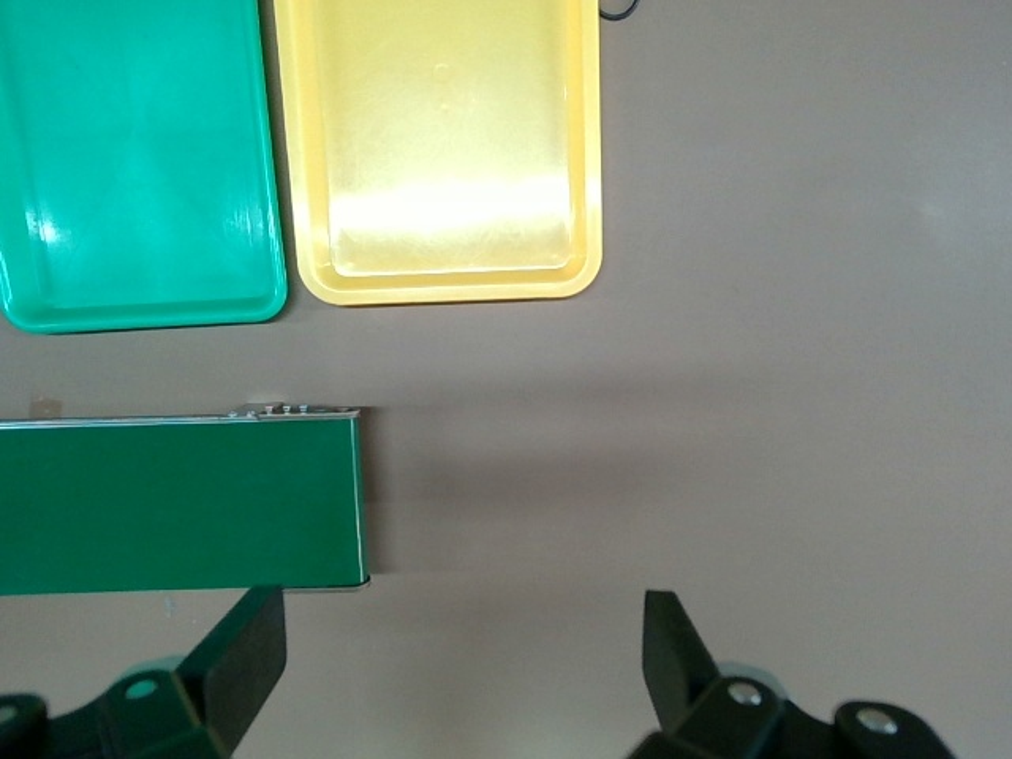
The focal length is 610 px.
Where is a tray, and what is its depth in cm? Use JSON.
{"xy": [445, 117], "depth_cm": 53.6}
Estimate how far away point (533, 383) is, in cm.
57.5
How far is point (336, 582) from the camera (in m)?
0.534
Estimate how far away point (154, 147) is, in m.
0.536
